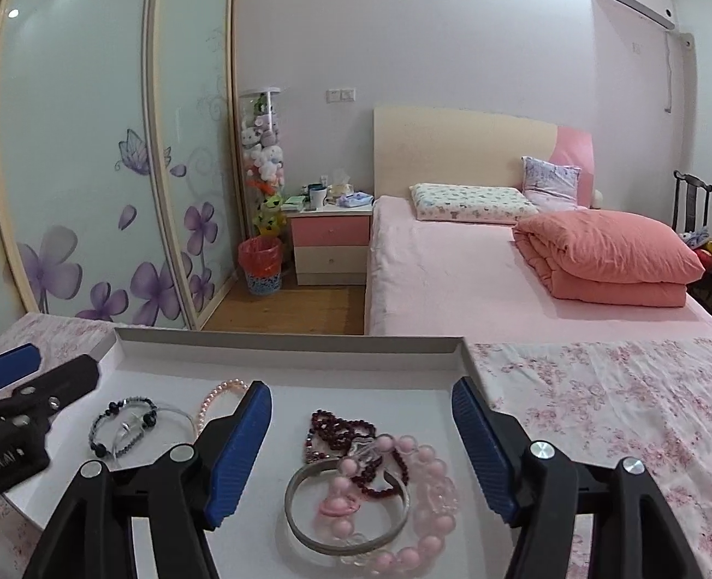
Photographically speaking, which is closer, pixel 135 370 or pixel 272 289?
pixel 135 370

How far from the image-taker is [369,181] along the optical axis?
1.998m

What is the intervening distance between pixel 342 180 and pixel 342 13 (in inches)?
42.99

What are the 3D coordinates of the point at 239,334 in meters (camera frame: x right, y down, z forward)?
(-0.095, 0.036, 0.262)

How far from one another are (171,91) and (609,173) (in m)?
2.698

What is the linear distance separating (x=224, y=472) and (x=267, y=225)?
77.80 inches

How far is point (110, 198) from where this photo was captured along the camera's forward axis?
0.940 meters

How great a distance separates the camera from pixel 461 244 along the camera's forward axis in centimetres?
132.2

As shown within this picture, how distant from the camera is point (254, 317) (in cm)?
167.8

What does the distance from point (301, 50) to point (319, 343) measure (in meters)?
2.050

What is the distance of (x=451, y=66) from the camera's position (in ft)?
5.351

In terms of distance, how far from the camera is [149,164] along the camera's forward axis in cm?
114.3

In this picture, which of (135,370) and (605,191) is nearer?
(135,370)

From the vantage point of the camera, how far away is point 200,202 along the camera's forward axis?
1.565 metres

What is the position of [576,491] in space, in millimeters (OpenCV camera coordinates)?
(49, 45, 53)

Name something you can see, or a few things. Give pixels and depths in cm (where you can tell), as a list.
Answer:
- folded coral quilt (609,255): 82.0 cm
- pink bed (473,282): 104.8 cm
- nightstand (331,244): 182.9 cm
- large pink bead bracelet (429,507)
- shallow white tray (287,351): 26.1 cm
- floral cloth (636,436): 17.2 cm

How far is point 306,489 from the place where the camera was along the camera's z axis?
6.74 inches

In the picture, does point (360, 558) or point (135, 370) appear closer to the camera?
point (360, 558)
